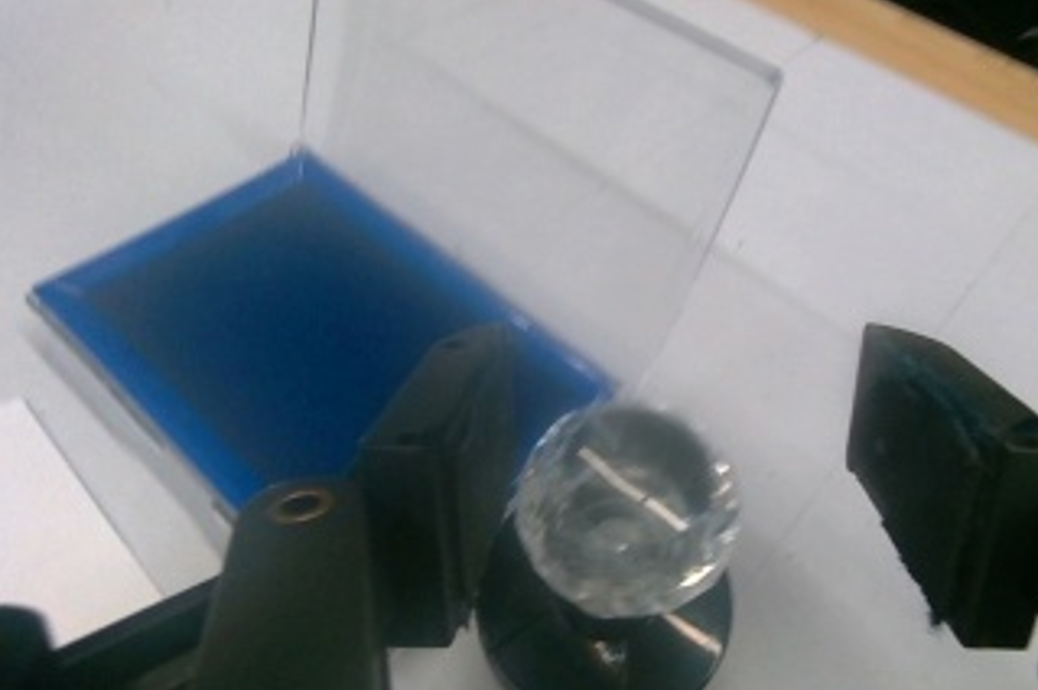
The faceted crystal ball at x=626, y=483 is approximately 33 mm in width.
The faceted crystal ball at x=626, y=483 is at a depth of 106 mm.
